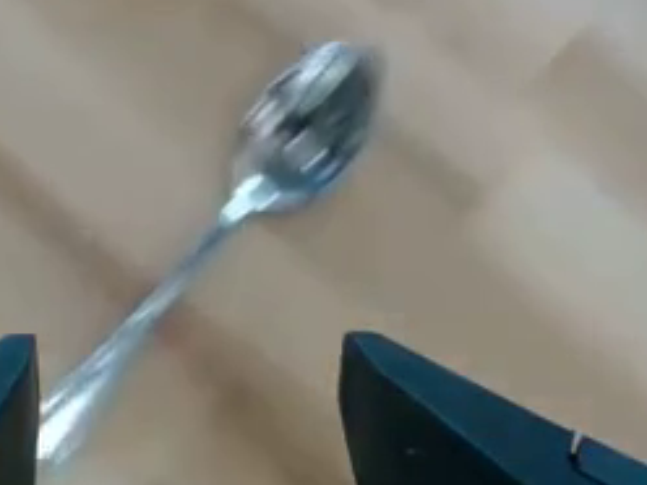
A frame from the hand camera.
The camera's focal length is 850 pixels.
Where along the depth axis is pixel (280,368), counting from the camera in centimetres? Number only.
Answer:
29.6
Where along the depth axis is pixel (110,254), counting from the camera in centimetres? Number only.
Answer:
29.3
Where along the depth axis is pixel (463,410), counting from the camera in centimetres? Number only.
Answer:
8.8
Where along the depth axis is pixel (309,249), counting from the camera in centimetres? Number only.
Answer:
30.3
